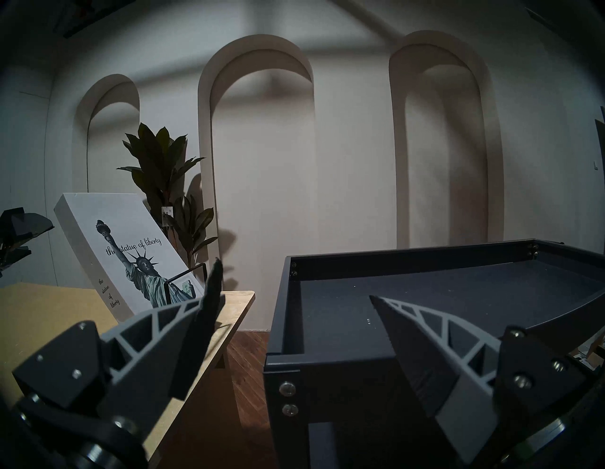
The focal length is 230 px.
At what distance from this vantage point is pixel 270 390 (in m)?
0.158

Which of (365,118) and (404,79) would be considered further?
(404,79)

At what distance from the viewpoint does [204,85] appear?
5.046 ft

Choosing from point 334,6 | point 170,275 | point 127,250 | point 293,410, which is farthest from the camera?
point 334,6

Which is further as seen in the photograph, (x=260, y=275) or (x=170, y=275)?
(x=260, y=275)

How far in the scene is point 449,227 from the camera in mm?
1627

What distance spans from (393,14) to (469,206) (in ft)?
4.906

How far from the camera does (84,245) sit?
28.2 centimetres

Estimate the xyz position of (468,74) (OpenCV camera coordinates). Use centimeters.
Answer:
(132.2, -123.9, 148.0)

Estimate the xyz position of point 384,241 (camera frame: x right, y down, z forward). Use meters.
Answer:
(0.561, 0.058, 1.489)

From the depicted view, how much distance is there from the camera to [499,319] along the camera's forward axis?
10.82 inches

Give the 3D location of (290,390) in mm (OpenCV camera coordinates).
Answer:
(-6, 113, 156)

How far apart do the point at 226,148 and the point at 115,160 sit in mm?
1042

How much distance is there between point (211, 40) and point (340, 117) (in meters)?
1.098

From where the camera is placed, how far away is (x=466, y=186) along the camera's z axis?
158.4 centimetres

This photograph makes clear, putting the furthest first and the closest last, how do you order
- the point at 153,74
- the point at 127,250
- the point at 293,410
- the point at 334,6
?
the point at 153,74, the point at 334,6, the point at 127,250, the point at 293,410

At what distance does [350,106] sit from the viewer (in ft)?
4.639

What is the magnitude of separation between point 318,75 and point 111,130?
1.817 meters

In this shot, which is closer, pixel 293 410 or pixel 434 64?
pixel 293 410

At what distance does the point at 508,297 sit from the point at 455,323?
404 mm

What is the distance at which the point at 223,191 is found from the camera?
173.6 centimetres

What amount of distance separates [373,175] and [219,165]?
1.128 m

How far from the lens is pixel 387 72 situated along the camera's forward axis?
136.8 cm
